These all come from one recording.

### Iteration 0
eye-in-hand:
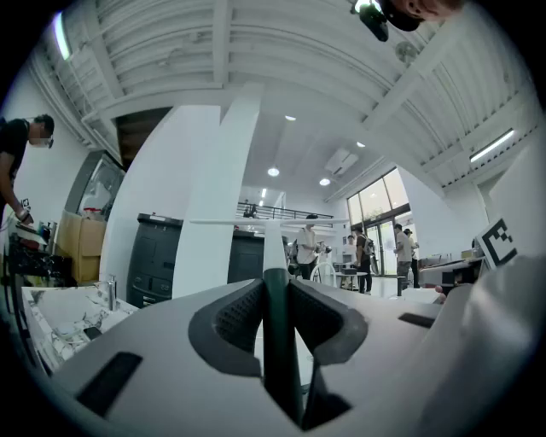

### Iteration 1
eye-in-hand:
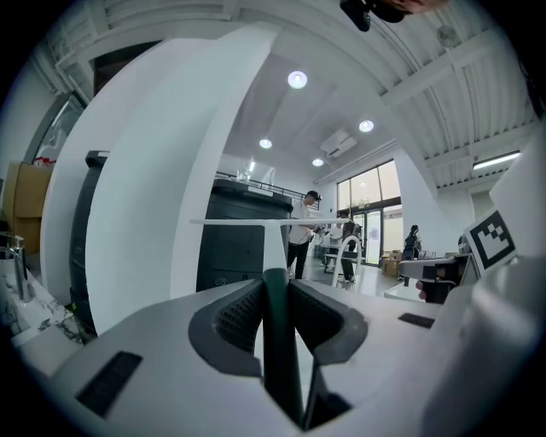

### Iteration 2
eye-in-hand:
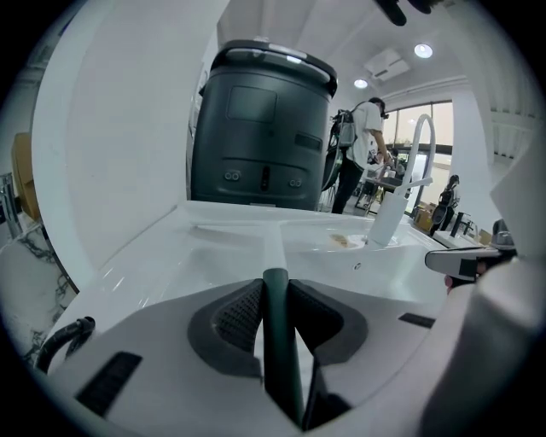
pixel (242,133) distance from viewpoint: 371 millimeters
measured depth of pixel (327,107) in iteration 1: 3425 millimeters
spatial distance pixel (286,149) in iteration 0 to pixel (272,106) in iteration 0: 4368 millimeters
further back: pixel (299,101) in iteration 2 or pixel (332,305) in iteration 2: pixel (299,101) in iteration 2
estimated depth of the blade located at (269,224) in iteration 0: 159 millimeters
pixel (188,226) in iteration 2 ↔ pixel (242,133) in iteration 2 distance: 343 millimeters
